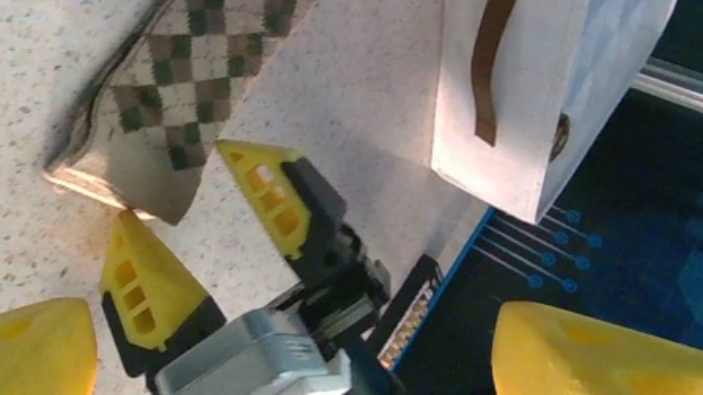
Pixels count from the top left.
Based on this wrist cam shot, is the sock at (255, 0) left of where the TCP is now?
yes

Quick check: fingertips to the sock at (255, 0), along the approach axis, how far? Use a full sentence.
To be level with the sock at (255, 0), the gripper must still advance 21.6 centimeters.

